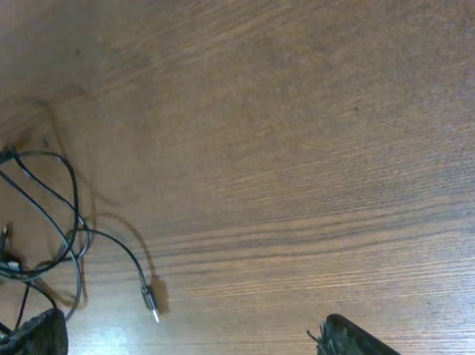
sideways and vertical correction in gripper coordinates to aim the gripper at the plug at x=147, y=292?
4.9 centimetres left; 15.4 centimetres down

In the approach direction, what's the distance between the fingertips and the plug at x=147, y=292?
~20.3 centimetres

